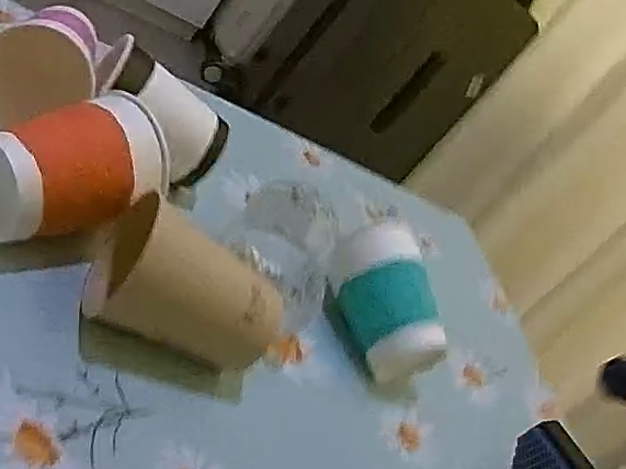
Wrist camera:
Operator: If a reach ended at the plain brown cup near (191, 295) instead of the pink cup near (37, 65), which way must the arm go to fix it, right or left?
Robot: Left
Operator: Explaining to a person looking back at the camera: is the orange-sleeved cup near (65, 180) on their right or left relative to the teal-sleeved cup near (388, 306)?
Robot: Right
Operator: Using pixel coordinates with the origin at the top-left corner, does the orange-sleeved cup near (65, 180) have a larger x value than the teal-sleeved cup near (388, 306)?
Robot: No
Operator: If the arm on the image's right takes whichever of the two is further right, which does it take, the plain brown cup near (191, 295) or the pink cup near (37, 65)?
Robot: The plain brown cup
